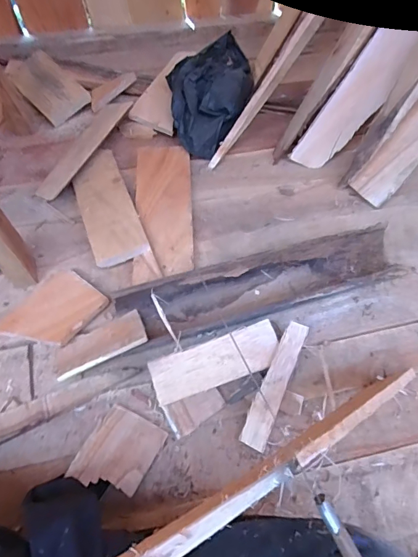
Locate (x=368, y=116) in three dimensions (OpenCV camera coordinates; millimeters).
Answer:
(278, -282, 751)

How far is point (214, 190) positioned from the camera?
77.6cm

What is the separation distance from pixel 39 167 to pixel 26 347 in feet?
1.150

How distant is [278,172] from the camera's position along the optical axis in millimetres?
802

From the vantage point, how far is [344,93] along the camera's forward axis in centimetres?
71.9

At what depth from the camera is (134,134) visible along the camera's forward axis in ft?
2.673

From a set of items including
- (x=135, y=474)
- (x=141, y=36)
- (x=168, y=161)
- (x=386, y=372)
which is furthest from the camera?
(x=141, y=36)

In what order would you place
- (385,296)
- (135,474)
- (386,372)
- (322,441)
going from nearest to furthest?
(322,441) < (135,474) < (386,372) < (385,296)

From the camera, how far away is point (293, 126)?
0.787 m

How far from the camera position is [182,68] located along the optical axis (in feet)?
2.620

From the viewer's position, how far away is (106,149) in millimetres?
789

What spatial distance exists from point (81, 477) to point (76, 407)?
0.311 ft

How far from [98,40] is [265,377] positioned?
2.668 ft

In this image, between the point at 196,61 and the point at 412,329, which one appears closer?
the point at 412,329

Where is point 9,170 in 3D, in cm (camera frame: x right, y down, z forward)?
(-35.0, -19.0, 75.7)

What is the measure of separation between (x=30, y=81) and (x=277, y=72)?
48.3cm

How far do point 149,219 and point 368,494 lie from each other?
0.502 metres

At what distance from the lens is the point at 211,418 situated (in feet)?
1.872

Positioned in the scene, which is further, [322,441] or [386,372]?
[386,372]

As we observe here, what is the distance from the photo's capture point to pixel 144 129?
0.815 meters

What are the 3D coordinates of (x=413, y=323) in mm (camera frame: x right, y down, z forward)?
(306, 67, 648)

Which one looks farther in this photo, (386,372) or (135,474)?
(386,372)

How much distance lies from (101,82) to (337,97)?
1.496 ft
